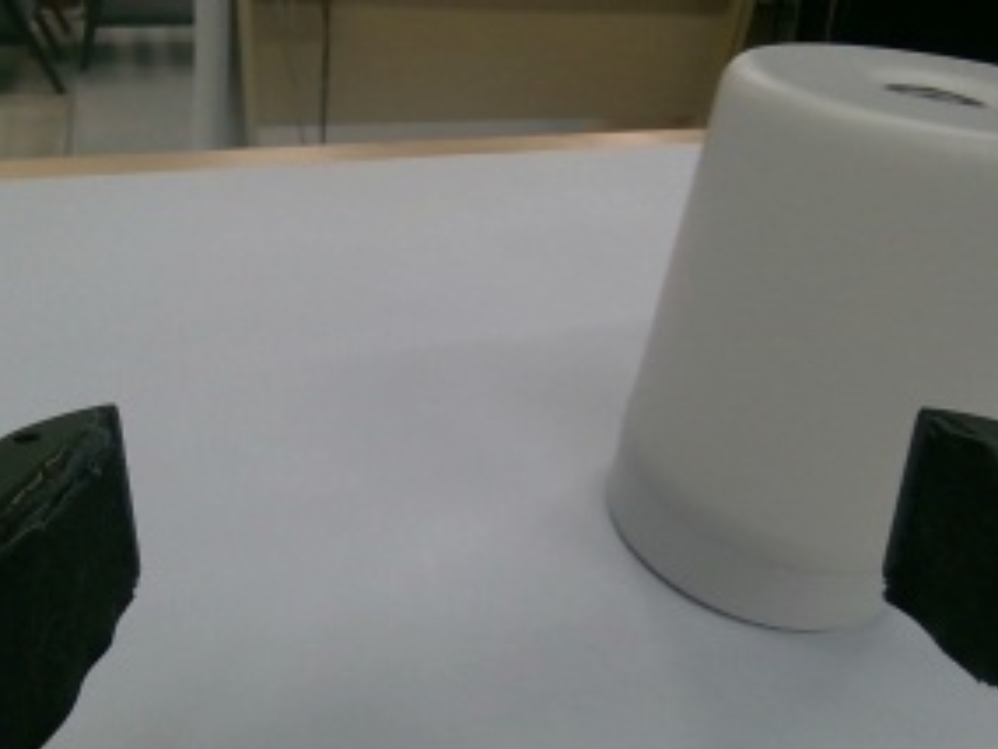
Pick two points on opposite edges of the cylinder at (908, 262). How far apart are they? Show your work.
Physical size ≈ 14.0 cm
Edges: (803, 627), (966, 62)
Apparent size = √((966 − 803)² + (627 − 62)²) = 588 px
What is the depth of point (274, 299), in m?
0.32
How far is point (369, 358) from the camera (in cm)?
28.7
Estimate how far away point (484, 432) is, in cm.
25.5
